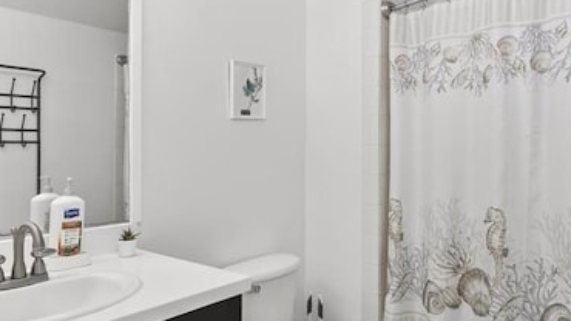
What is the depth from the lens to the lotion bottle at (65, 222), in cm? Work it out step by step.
Edge pixels: (69, 177), (65, 257)
True span across the view ~ 26.1 cm
Apparent span = sqrt((69 - 65)**2 + (257 - 177)**2) = 80 px
Focal length ~ 450 px
Distance = focal length * true span / apparent span = 450 * 26.1 / 80 = 146.8 cm
